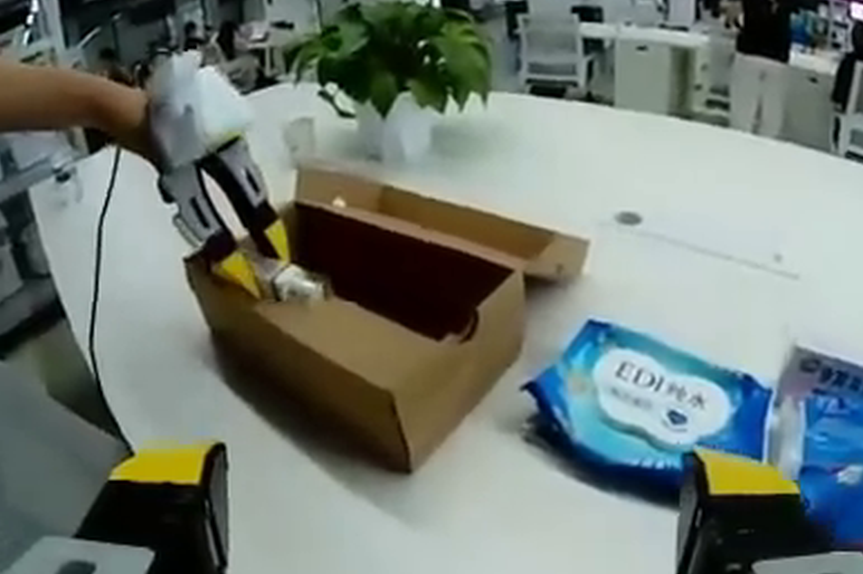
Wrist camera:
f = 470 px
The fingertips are 18.6 cm off the table.
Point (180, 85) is 26.4 cm above the table.
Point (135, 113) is 24.7 cm above the table.
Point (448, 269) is 7.1 cm above the table.
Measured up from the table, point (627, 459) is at 3.0 cm.
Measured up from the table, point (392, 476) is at 0.0 cm.
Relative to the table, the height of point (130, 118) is 24.4 cm.
